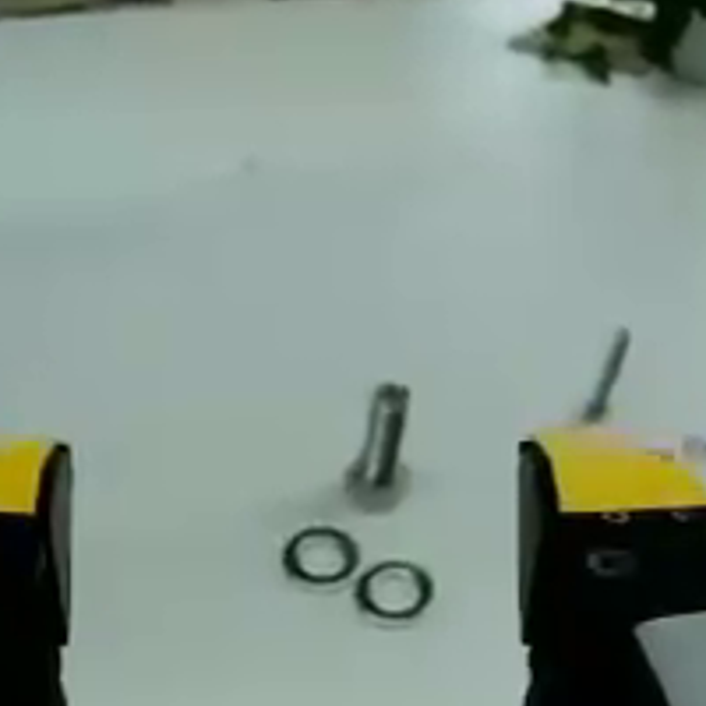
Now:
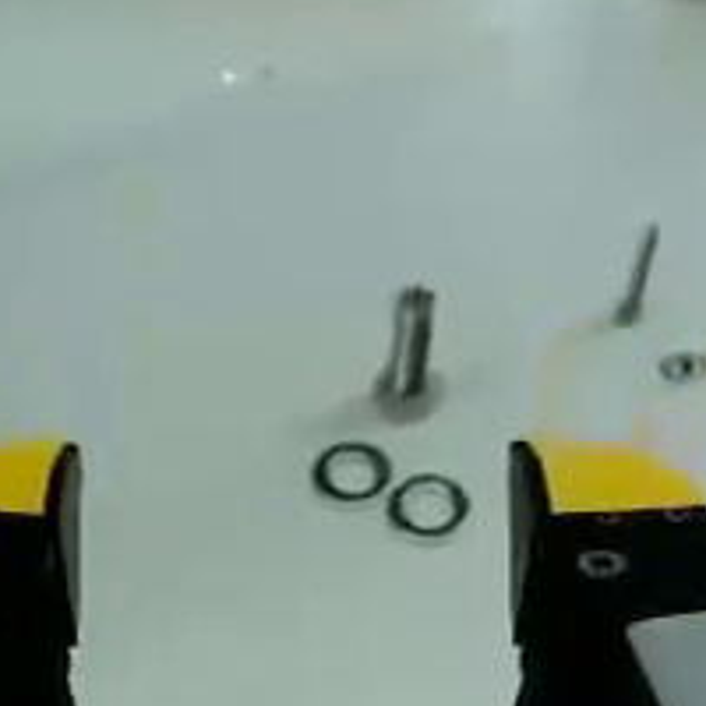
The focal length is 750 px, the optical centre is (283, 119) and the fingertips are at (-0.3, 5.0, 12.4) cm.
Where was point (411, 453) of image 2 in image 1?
[379, 540]
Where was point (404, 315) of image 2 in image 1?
[378, 409]
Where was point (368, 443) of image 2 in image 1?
[338, 528]
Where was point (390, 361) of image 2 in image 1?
[362, 452]
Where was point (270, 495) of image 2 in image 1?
[243, 572]
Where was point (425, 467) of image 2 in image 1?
[393, 554]
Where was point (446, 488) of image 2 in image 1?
[412, 573]
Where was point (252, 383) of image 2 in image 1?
[227, 464]
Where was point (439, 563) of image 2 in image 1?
[407, 643]
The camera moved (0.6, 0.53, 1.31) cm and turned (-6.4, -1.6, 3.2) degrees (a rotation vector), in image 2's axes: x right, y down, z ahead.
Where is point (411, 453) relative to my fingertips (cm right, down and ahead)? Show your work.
In image 1: (379, 540)
Lens distortion: too large to triangulate
Depth ≈ 31.3 cm
Right of the camera ≈ 5.8 cm
Down from the camera ≈ 15.2 cm
From the fingertips = (right, down, depth) − fingertips = (5.8, 15.2, 31.3) − (-0.3, 5.0, 12.4) = (6.1, 10.2, 18.9) cm
Would the fingertips close on that exact spot? no
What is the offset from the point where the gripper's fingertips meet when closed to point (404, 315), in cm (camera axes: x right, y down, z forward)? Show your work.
In image 1: (378, 409)
Lens distortion: too large to triangulate
Depth ≈ 31.2 cm
Right of the camera ≈ 5.2 cm
Down from the camera ≈ 8.5 cm
From the fingertips = (right, down, depth) − fingertips = (5.2, 8.5, 31.2) − (-0.3, 5.0, 12.4) = (5.5, 3.5, 18.8) cm
Would the fingertips close on that exact spot? no
